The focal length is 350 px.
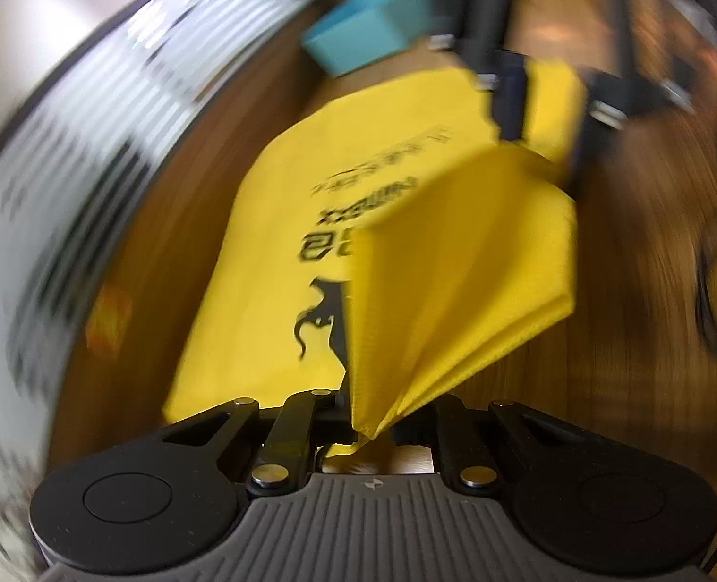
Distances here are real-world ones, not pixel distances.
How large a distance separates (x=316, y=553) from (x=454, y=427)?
4.8 cm

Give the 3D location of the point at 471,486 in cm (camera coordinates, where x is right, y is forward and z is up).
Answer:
(2.2, 5.9, -3.9)

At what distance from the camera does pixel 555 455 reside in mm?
63

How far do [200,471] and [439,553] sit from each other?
4.9cm

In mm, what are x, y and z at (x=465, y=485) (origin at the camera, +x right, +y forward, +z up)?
(21, 60, -39)

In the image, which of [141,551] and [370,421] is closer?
[141,551]

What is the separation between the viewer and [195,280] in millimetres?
438

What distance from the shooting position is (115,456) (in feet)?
0.200

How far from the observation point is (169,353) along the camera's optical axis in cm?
40.6

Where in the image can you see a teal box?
(370, 26)

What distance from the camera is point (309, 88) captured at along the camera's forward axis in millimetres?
573

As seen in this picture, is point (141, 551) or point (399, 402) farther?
point (399, 402)

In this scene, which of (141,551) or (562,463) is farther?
(562,463)

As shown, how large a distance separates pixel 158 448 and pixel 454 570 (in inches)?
2.66

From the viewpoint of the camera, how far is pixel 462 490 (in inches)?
2.35

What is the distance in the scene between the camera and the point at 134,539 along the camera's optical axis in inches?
1.56

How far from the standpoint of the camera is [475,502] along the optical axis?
0.178 ft

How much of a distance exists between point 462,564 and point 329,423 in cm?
5.7
